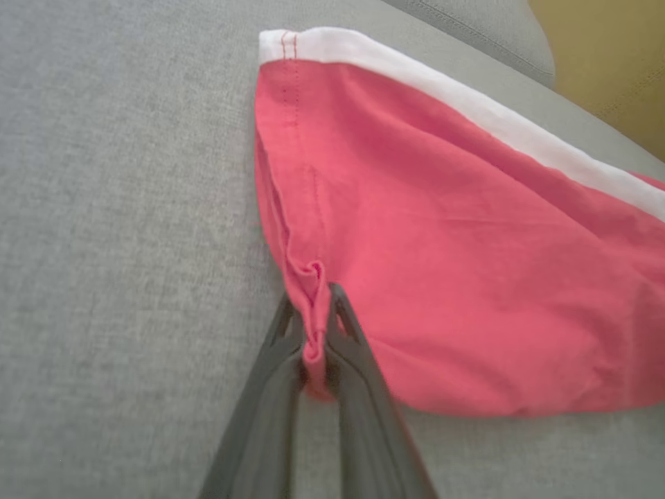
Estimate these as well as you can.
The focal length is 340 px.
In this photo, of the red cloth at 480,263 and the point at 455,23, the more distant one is the point at 455,23.
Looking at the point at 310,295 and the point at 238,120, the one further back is the point at 238,120.
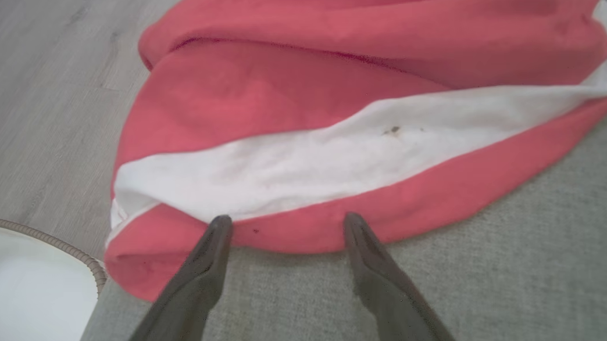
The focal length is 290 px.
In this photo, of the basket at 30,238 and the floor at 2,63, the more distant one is the floor.
